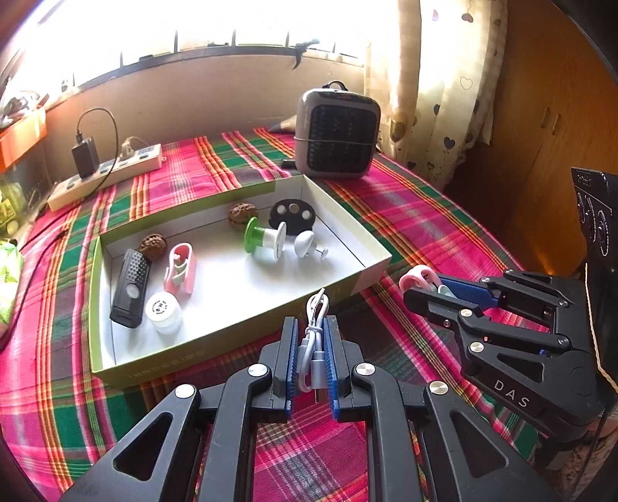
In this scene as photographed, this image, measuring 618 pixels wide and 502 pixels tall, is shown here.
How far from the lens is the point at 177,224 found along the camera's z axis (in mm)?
215

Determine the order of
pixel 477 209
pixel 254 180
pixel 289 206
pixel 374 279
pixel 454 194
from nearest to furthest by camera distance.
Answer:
pixel 374 279
pixel 289 206
pixel 254 180
pixel 477 209
pixel 454 194

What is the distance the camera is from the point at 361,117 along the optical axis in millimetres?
270

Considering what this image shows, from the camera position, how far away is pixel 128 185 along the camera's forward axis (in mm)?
286

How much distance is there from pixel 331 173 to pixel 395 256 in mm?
157

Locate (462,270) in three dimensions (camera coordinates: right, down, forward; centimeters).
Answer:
(18.5, 0.9, 24.4)

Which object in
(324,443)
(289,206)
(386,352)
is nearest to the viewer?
(324,443)

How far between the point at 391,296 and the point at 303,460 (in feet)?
0.508

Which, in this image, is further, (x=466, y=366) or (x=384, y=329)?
(x=384, y=329)

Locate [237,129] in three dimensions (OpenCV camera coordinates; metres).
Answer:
(-0.180, -0.335, 0.515)

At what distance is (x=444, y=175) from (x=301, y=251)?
895 millimetres

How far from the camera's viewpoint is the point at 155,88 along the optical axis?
1.138 ft

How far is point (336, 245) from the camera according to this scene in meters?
0.239

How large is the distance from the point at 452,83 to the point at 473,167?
0.375 m

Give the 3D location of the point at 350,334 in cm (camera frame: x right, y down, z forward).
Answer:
(3.3, 5.6, 17.7)

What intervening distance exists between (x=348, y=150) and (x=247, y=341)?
0.275m

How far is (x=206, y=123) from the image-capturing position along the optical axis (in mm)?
476

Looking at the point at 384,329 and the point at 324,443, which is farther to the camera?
the point at 384,329

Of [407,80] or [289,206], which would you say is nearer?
[289,206]

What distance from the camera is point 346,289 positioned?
0.180 meters

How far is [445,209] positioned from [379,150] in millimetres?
223

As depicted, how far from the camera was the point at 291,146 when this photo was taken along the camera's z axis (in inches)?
16.79

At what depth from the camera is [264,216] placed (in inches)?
10.10
